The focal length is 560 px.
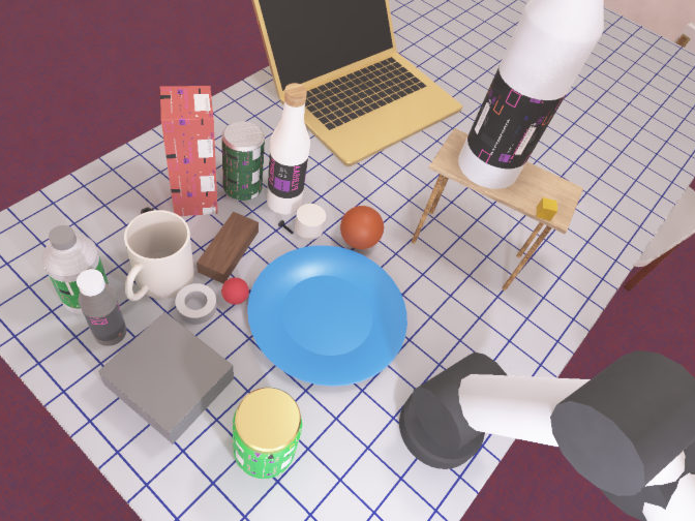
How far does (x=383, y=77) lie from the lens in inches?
46.13

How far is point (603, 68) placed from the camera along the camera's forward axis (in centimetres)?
134.1

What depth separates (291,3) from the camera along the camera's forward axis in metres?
1.047

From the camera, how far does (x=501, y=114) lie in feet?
2.305

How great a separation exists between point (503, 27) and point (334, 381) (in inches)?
40.76

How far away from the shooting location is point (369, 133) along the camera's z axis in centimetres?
106.6

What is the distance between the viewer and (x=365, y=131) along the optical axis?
3.503 feet

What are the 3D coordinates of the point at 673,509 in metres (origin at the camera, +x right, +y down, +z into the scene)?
(0.311, 0.238, 0.548)

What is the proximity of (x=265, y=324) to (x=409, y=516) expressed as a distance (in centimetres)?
31.5

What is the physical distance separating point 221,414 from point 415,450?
0.255 m

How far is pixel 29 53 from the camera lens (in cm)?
237.1

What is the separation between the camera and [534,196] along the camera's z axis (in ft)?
2.615

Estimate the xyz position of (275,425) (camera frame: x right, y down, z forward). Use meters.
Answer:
(-0.080, 0.183, 0.618)

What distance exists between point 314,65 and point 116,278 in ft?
1.909

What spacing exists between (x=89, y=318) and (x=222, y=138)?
0.332 metres

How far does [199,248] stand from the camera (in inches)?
34.22

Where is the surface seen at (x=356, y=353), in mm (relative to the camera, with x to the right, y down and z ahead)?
(12, 133, 803)

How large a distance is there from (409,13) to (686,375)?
1129mm
